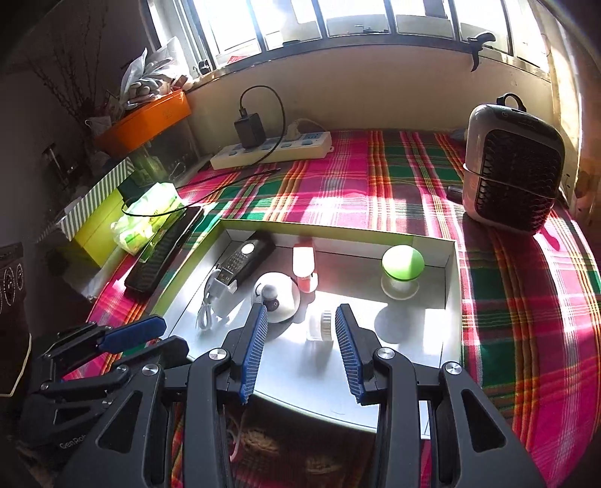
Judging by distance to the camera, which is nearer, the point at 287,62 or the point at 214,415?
the point at 214,415

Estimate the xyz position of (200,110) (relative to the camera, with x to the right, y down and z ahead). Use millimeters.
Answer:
(-262, -374, 489)

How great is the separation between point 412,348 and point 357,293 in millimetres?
66

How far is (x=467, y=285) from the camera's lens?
0.537 feet

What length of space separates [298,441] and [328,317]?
9.1 cm

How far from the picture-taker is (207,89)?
44.4cm

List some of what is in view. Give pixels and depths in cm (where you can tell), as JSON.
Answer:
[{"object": "shallow white cardboard tray", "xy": [453, 263], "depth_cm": 15.3}, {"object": "plaid-covered worktop", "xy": [526, 319]}]

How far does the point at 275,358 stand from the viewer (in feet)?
0.543

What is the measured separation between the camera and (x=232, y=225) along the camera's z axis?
0.251 meters

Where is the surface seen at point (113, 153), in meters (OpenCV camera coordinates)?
(-0.447, -0.238, 0.385)

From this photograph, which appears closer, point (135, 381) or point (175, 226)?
point (135, 381)

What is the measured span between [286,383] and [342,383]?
40 mm

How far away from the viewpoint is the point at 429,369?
0.070 meters

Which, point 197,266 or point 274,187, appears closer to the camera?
point 197,266

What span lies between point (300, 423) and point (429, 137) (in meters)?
0.500

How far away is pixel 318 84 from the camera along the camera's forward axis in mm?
393

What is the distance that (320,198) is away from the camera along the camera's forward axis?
29.4 cm

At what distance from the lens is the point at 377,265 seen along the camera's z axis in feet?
0.656
